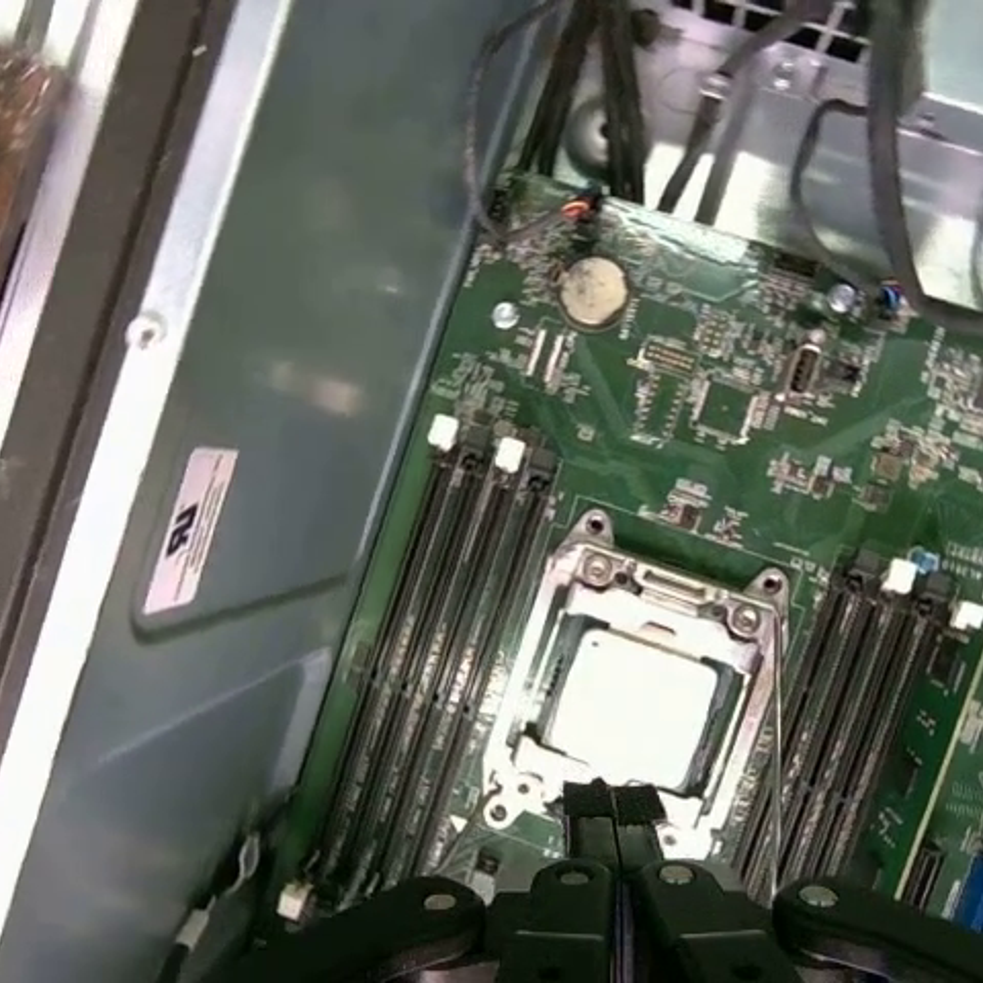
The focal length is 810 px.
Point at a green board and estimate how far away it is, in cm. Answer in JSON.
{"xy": [723, 410], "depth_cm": 24.5}
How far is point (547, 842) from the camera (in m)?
0.250
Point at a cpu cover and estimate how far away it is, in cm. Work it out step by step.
Location: (674, 594)
Edges: (516, 659), (757, 738)
Size in pixels = √((757 − 516)² + (738 − 659)²) = 254 px
Real size ≈ 7.6 cm
Depth = focal length × real size ÷ size in pixels = 810 × 7.6 ÷ 254 = 24.2 cm
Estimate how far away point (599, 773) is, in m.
0.240
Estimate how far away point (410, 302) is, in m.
0.220
